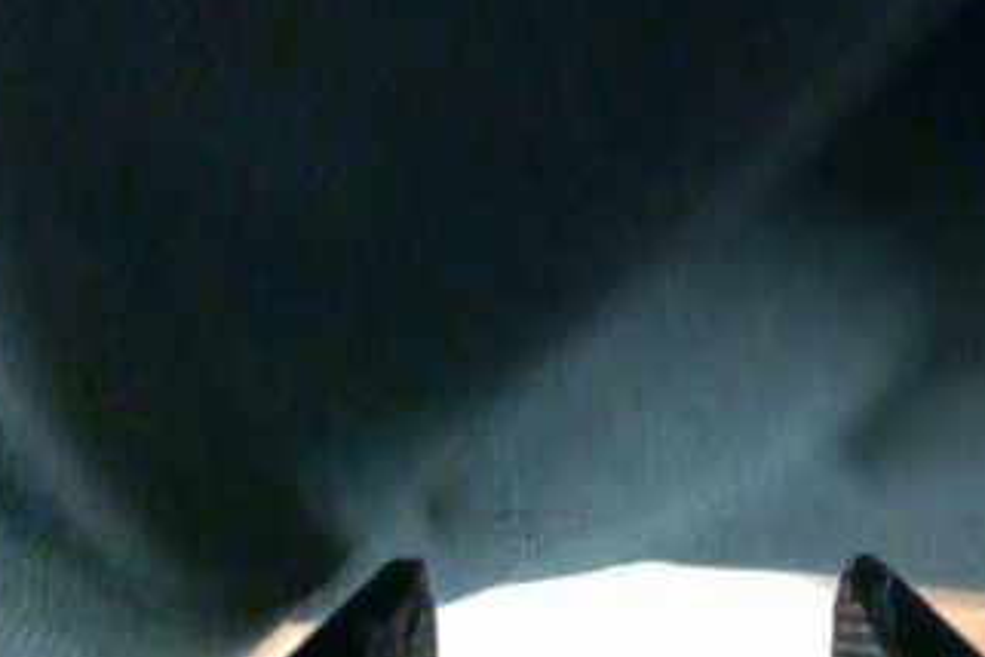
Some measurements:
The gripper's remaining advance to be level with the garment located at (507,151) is 30 mm.
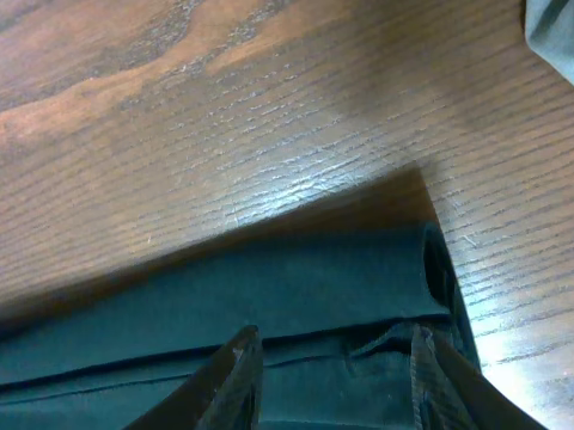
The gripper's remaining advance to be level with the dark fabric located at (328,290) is 61 mm.
